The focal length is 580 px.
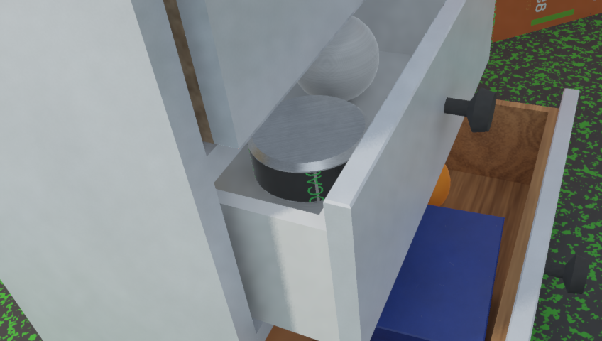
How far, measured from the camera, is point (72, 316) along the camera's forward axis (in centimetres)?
37.8

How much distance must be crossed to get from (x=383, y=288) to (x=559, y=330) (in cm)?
22.1

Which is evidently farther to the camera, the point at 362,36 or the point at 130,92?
the point at 362,36

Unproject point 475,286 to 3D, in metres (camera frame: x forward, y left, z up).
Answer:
(0.361, -0.109, -0.073)

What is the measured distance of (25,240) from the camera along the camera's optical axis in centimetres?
33.2

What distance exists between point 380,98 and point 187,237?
260 mm

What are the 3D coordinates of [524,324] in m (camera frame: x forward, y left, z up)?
(0.317, -0.123, -0.085)

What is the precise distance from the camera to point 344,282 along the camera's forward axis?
0.26m

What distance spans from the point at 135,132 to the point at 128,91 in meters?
0.02

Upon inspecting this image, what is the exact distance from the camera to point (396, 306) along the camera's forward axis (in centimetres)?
35.6

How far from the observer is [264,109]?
245mm

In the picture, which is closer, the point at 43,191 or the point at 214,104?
the point at 214,104

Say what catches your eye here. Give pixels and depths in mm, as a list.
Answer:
- ball [344, 64]: 422 mm

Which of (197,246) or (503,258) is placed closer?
(197,246)

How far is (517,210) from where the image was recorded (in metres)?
0.53

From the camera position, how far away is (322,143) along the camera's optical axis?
373 millimetres

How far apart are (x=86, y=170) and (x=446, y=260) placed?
0.24 meters

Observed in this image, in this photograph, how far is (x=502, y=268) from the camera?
18.79 inches
